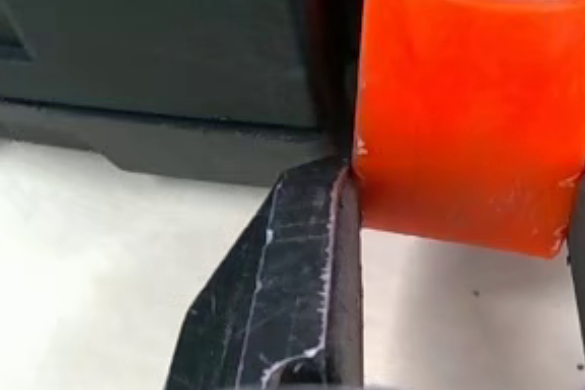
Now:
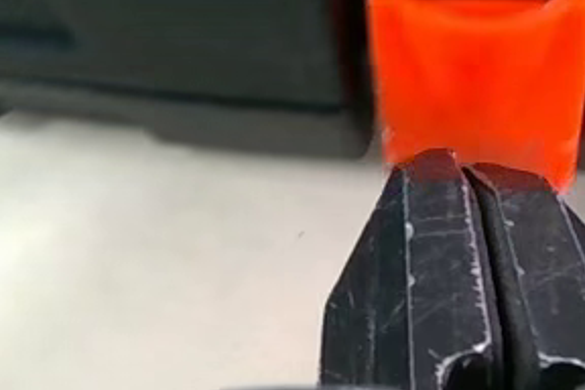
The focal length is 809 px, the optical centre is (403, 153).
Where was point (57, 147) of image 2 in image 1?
[12, 172]
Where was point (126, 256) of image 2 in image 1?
[81, 294]
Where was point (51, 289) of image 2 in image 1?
out of view
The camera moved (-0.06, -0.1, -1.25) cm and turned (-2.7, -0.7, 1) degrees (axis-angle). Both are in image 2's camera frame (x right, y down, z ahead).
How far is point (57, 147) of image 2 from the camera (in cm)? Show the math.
Match in image 1: (12, 172)
Lens distortion: small
With the camera's turn undone = (12, 172) rotated by (2.7, 0.7, -1) degrees = (24, 141)
Shift in x = 24 - 57 = -33 px
Pixels from centre = 24 - 403 = -379 px
Depth = (focal length · move right - pixels from centre · move ahead) / shift = (809 · (-0.06) - (-379) · (-1.25)) / (-33) = (-48.54 - 473.75) / (-33) = -522.29 / (-33) = 15.8 cm
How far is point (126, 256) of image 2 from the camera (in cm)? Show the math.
Match in image 1: (81, 294)
Lens distortion: small
With the camera's turn undone = (81, 294) rotated by (2.7, 0.7, -1) degrees = (97, 260)
Shift in x = 97 - 126 = -29 px
Pixels from centre = 97 - 403 = -306 px
Depth = (focal length · move right - pixels from centre · move ahead) / shift = (809 · (-0.06) - (-306) · (-1.25)) / (-29) = (-48.54 - 382.5) / (-29) = -431.04 / (-29) = 14.9 cm
